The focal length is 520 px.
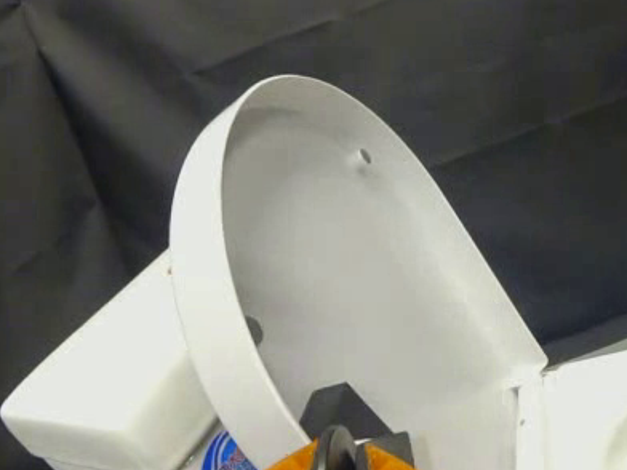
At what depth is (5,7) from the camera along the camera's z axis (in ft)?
2.770

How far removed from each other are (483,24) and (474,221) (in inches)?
17.89

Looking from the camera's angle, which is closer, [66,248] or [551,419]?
[551,419]

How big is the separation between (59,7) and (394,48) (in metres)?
0.692

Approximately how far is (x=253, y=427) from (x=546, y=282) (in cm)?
105.8

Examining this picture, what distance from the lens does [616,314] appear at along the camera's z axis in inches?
42.40

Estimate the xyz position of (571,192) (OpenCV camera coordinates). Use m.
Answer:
(0.532, -0.101, 0.989)

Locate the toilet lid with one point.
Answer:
(341,251)

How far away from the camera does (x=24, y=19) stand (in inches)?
34.75

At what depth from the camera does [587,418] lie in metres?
0.415

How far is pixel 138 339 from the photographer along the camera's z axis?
230mm

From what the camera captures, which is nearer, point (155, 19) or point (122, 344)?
point (122, 344)

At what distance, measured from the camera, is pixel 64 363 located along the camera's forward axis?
0.234 meters

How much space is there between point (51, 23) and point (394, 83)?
2.345 feet

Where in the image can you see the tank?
[111, 397]

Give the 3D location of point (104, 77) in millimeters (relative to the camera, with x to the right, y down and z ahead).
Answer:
(-411, -348, 924)

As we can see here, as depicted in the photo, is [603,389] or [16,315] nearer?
[603,389]

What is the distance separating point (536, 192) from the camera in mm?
996

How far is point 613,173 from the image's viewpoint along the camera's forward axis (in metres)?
0.964
